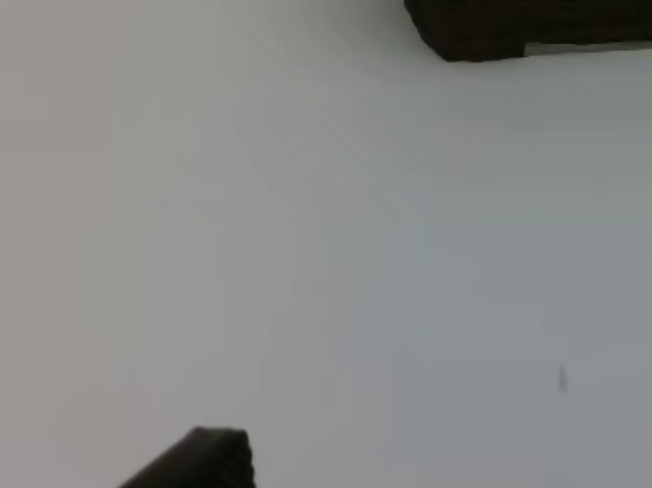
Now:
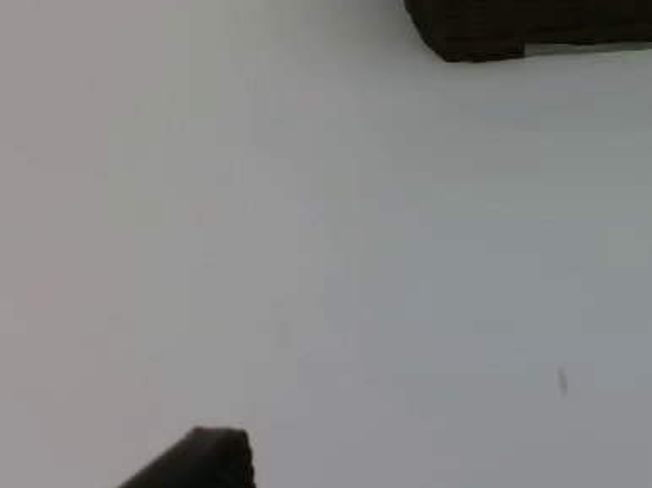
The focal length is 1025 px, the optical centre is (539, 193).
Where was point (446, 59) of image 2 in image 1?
[446, 59]
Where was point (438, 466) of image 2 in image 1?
[438, 466]
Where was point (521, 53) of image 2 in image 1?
[521, 52]
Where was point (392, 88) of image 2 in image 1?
[392, 87]
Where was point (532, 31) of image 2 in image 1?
[533, 30]
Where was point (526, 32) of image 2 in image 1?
[526, 32]
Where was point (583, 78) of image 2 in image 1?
[583, 77]
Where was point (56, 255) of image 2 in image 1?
[55, 255]
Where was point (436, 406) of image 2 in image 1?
[436, 405]
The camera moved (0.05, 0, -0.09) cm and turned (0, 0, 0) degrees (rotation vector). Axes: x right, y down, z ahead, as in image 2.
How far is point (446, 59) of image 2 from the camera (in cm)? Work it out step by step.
Same point in image 1: (446, 59)
Lens distortion: small
Without the rotation = (446, 59) rotated by (0, 0, 0) degrees = (446, 59)
Shift in x = 446 − 446 = 0 px, too small to triangulate
Estimated depth ≈ 54.8 cm
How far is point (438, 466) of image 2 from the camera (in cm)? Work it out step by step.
Same point in image 1: (438, 466)
Lens distortion: small
Without the rotation = (438, 466) rotated by (0, 0, 0) degrees = (438, 466)
Shift in x = 438 − 438 = 0 px, too small to triangulate
Estimated depth ≈ 40.1 cm
